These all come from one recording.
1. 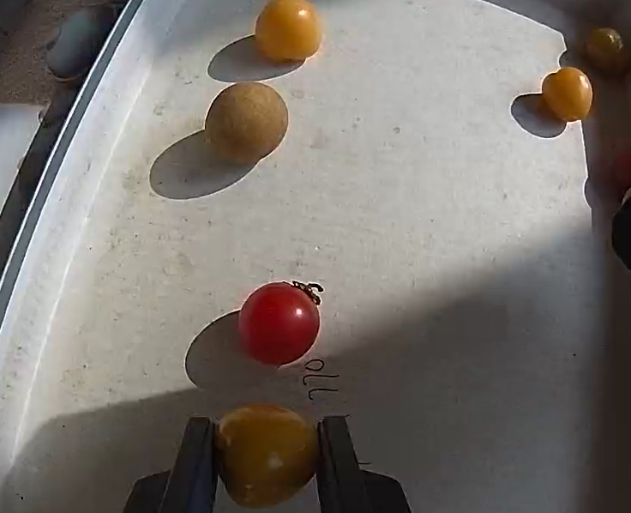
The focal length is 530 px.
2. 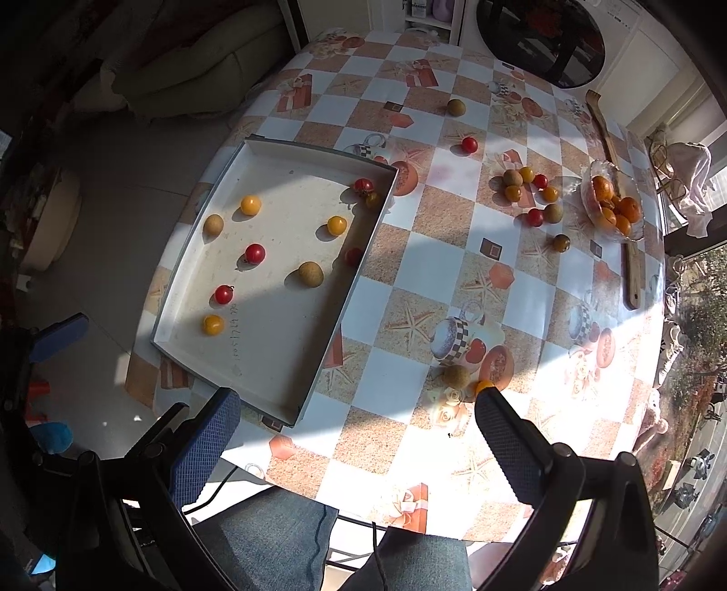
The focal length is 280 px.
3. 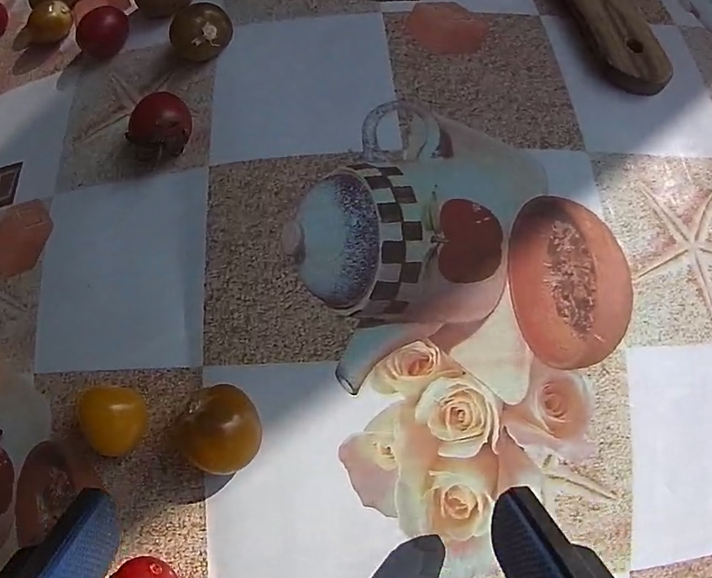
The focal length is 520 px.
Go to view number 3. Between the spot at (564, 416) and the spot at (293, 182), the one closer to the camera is the spot at (564, 416).
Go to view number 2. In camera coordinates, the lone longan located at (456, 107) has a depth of 0.29 m.
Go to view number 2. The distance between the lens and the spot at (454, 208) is 0.30 m.
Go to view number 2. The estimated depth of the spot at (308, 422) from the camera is 0.28 m.
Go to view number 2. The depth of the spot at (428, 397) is 0.27 m.
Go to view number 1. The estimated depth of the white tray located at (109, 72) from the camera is 0.15 m.
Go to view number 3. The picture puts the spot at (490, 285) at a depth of 0.15 m.
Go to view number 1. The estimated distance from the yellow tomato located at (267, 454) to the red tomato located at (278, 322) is 0.04 m.
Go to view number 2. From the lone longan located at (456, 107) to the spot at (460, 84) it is 0.09 m.
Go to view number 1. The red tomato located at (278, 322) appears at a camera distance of 0.14 m.
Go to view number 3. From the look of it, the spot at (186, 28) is 0.16 m from the camera.
